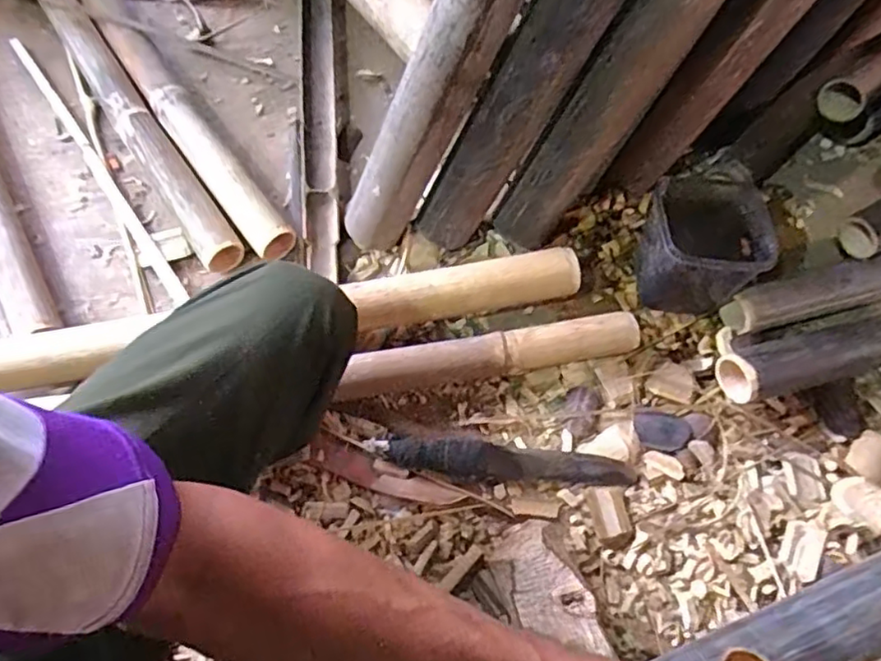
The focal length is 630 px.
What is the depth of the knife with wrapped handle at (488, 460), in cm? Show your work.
Endpoints: (374, 452), (635, 472)
Physical size ≈ 27.7 cm
Size in pixels = √((635 − 374)² + (472 − 452)²) = 262 px
Depth = focal length × physical size ÷ size in pixels = 630 × 27.7 ÷ 262 = 66.6 cm
